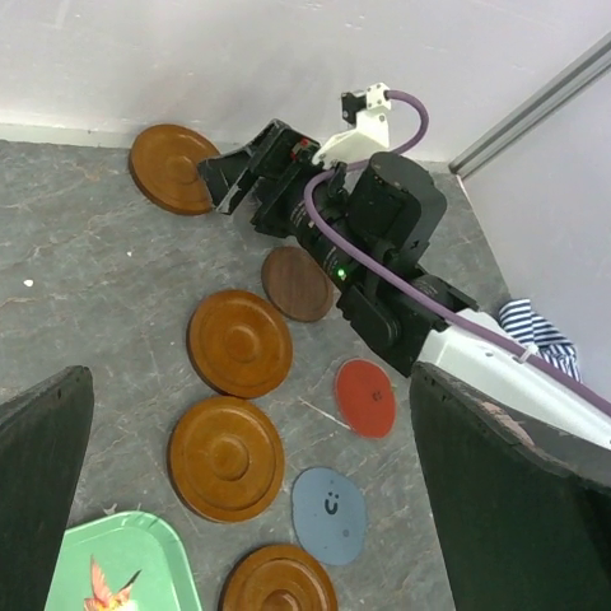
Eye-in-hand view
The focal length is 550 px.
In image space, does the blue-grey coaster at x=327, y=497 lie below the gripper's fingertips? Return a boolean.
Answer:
True.
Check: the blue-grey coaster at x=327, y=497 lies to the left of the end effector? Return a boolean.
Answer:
False
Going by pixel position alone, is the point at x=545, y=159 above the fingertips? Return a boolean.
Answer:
True.
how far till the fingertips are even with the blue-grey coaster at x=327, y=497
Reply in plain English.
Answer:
Along the gripper's pointing direction, the blue-grey coaster at x=327, y=497 lies ahead of the fingertips by 111 millimeters.
